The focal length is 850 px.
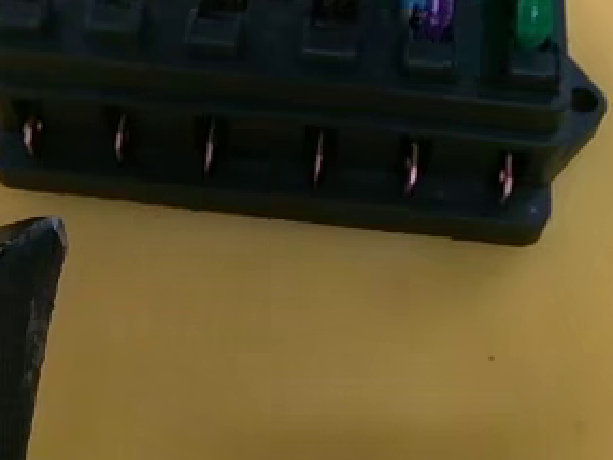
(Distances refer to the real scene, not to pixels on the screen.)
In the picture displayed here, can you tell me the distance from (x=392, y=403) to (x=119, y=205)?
5.6cm

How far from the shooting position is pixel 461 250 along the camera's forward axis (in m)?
0.144

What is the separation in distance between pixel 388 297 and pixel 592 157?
4.6 cm

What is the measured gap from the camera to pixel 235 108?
0.423 feet

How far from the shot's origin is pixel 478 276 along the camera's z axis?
0.142 m

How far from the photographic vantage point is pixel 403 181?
0.138 m

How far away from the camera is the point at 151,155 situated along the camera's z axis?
140 mm

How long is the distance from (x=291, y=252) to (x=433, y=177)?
0.086ft

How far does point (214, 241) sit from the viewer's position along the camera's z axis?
144 mm

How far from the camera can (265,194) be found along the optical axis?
0.455 feet

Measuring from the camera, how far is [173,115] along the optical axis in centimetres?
13.0

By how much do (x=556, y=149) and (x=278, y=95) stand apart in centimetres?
4.2

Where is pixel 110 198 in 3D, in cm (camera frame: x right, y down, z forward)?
(-3.4, -0.5, 14.6)

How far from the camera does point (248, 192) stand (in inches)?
5.46

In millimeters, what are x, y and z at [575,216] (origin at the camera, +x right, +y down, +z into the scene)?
(46, -3, 148)

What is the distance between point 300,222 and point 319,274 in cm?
1.0

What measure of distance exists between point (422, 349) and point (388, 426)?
0.046 ft

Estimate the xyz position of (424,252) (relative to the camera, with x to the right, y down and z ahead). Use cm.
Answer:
(1.9, 0.4, 14.4)
